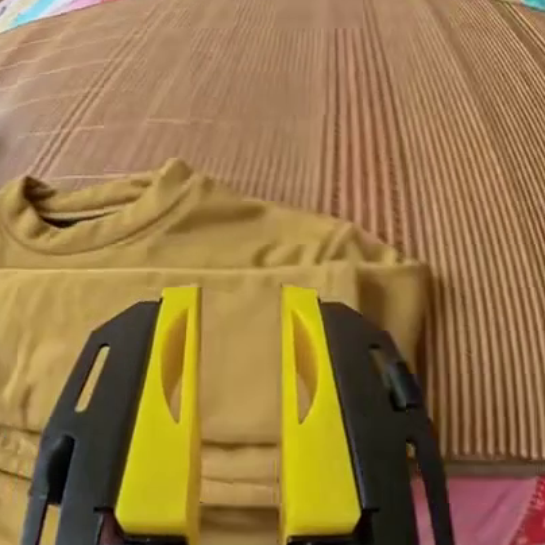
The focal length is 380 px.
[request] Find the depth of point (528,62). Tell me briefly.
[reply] 45.7 cm, roughly.
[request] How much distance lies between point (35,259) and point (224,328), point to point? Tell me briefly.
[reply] It comes to 19.5 cm.
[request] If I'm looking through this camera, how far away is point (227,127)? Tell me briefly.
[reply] I'd say 39.6 cm.
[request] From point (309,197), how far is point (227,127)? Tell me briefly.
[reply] Approximately 13.7 cm.
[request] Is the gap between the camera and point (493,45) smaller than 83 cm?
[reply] Yes.
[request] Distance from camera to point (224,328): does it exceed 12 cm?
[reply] Yes.
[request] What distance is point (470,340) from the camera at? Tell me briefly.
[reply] About 24.8 cm.
